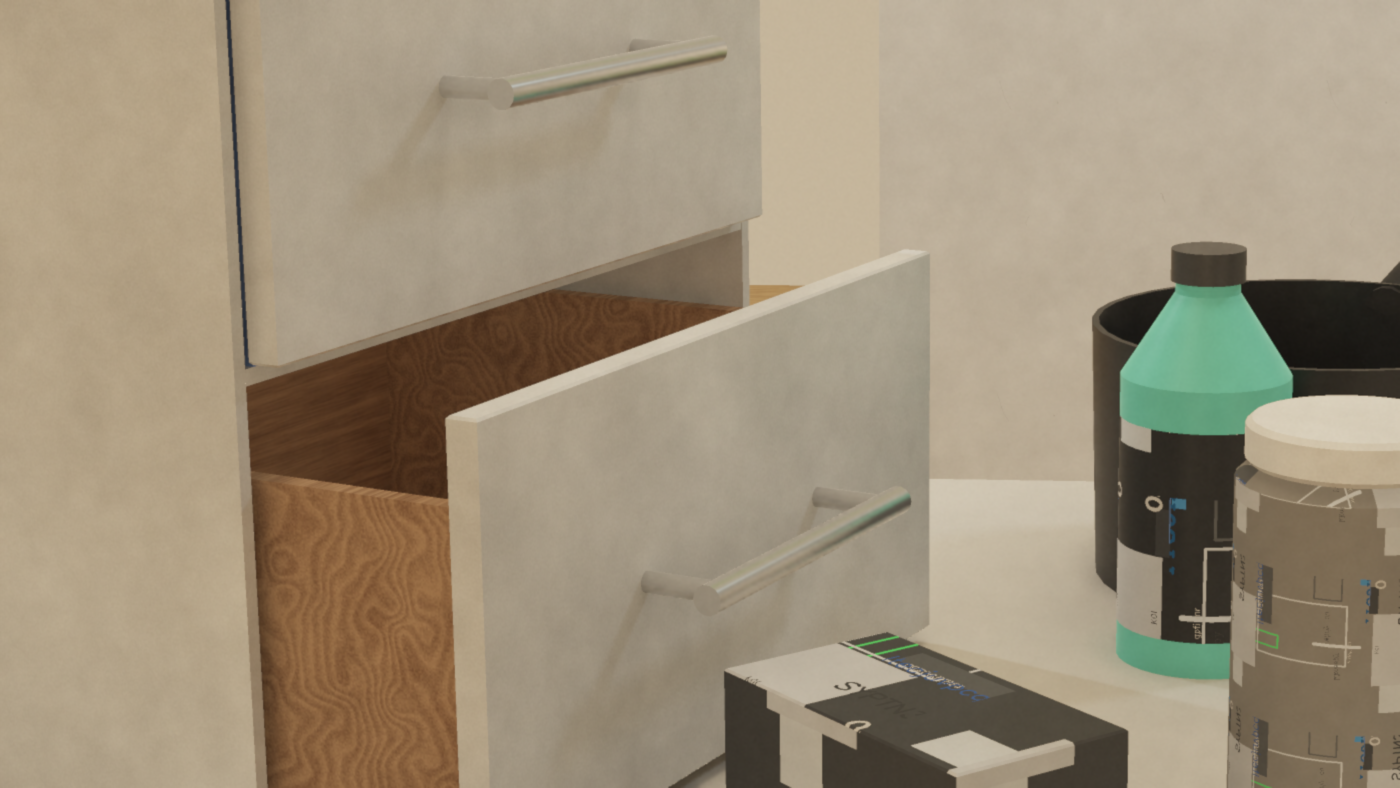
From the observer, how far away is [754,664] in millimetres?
985

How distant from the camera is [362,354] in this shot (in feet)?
4.27

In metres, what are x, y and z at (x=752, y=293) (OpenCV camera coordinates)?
(0.102, -0.196, 5.644)

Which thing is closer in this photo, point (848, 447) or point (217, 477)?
point (217, 477)

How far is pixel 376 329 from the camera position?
98.6 centimetres

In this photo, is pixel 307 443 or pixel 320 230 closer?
pixel 320 230

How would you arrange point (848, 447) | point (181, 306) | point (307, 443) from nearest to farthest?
point (181, 306) < point (848, 447) < point (307, 443)

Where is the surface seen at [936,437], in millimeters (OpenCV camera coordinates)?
(211, 39, 2582)

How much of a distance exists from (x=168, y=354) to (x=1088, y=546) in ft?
1.78

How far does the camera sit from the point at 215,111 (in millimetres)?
922

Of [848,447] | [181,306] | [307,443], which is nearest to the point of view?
[181,306]

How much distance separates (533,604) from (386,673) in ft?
0.18

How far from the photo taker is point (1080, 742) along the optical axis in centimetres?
90.6

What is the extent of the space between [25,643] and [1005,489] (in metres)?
0.59

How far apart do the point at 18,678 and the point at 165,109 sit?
0.22m

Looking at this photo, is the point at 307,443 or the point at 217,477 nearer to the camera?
the point at 217,477

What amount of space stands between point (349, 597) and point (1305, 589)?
0.31 m

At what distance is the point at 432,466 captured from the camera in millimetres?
1318

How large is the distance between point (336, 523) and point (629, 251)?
0.22 m

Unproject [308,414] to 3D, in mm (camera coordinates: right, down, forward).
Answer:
(-172, 9, 1273)

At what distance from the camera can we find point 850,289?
1.12 metres

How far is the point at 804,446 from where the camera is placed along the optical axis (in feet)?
3.61

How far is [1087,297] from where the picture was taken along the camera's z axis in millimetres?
2537
